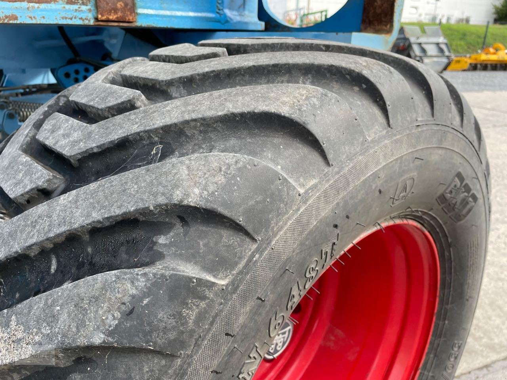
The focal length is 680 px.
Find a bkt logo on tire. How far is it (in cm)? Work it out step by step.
Position in the image: (457, 198)
Endpoints: (455, 221), (459, 171)
Size in pixels = √((459 - 455)² + (221 - 171)²) = 50 px
Physical size ≈ 10.5 cm
Distance from the camera = focal length · physical size / size in pixels = 680 · 10.5 / 50 = 142.8 cm
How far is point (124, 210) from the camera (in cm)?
105.6
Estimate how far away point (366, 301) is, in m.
1.603
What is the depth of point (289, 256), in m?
1.115
